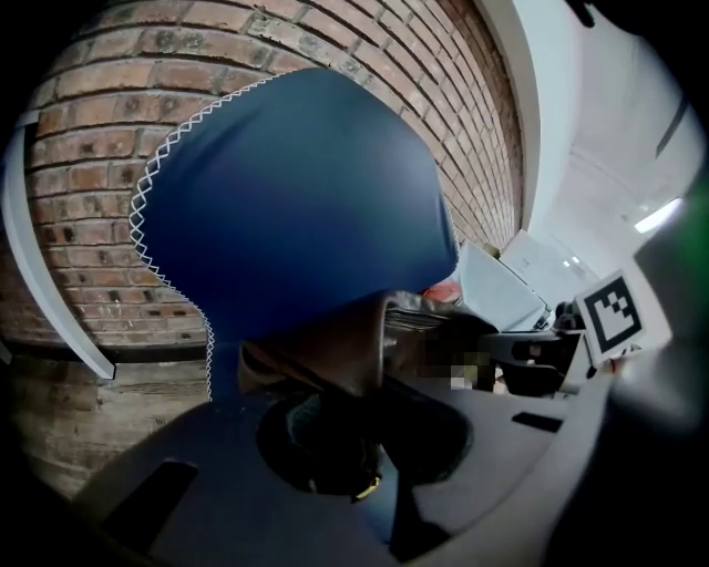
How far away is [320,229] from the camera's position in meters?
0.177

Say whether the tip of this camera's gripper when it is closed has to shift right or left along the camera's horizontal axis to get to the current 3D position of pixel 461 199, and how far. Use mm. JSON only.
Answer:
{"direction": "right", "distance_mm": 470}

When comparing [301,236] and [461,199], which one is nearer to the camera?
[301,236]

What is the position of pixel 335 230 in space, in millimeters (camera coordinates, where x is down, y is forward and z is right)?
(-61, 187, -24)

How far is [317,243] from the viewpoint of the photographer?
183 millimetres

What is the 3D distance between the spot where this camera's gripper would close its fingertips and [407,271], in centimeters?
22.4

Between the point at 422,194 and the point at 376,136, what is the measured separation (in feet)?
0.405

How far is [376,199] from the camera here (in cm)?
20.1

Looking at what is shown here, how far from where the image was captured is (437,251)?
307mm

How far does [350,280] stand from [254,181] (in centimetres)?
17.1

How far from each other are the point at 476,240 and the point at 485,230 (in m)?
0.115

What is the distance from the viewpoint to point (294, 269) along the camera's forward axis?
18.9cm

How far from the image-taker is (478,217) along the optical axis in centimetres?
83.9

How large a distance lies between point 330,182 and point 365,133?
3.16 inches

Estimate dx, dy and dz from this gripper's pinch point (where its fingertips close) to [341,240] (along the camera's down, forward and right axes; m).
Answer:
(-0.105, 0.089, -0.025)

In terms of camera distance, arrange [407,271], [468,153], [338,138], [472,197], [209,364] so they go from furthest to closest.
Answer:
[472,197] > [468,153] > [407,271] > [209,364] > [338,138]

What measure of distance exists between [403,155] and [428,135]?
31.4 centimetres

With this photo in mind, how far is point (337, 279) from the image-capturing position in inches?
9.03

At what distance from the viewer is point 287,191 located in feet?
0.443

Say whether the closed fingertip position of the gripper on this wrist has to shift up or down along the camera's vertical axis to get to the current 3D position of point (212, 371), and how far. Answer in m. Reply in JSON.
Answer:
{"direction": "down", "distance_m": 0.074}

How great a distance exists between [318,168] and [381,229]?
4.54 inches

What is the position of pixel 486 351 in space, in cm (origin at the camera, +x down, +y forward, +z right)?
(8.2, 16.4, 15.8)

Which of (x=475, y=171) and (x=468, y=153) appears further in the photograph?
(x=475, y=171)

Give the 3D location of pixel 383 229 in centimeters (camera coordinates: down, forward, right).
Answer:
(-7.6, 22.8, 3.9)

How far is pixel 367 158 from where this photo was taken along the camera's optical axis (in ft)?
0.564

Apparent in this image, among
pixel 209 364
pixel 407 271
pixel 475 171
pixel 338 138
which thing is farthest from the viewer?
pixel 475 171

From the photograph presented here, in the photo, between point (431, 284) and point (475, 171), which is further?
point (475, 171)
